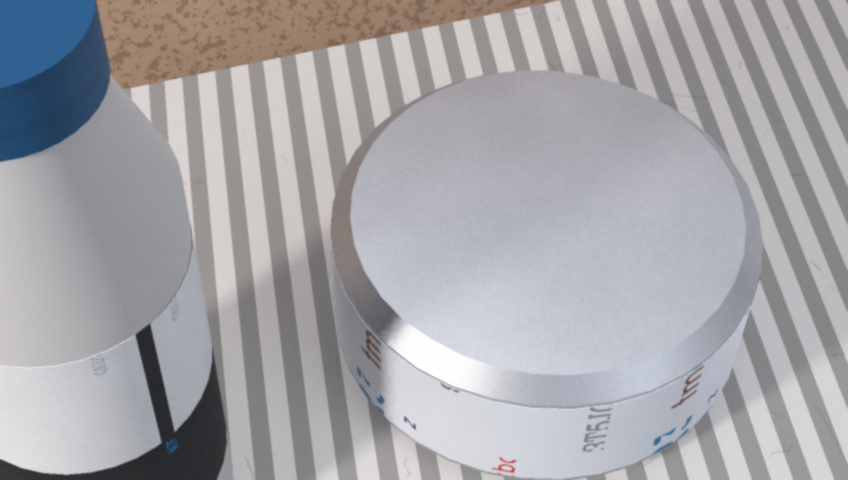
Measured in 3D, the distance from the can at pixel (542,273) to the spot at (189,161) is 102 mm.
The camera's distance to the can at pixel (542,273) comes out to 281 mm.
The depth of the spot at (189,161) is 344 mm.
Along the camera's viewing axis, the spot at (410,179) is 295 mm out.
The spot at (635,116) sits 307 mm from the camera.
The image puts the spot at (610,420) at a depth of 273 mm.
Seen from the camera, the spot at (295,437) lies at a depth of 299 mm.
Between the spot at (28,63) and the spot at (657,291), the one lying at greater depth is the spot at (657,291).
